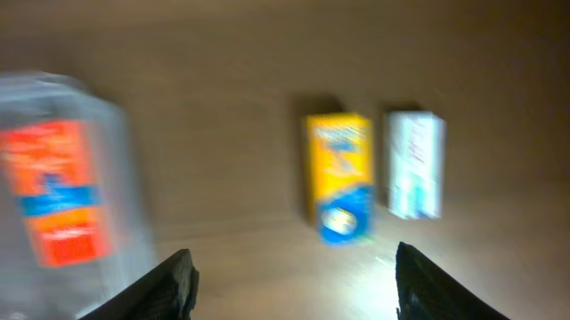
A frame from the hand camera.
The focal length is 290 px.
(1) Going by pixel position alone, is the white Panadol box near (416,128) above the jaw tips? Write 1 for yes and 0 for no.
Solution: 1.
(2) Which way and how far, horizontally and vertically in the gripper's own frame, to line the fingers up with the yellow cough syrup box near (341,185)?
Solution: 6.3 centimetres right and 8.6 centimetres down.
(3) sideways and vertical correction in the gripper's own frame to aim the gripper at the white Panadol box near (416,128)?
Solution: 15.5 centimetres right and 3.6 centimetres down.
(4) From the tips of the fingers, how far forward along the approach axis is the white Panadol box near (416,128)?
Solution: 25.0 centimetres.
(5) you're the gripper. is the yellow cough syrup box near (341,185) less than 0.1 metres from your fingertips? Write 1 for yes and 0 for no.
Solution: 0
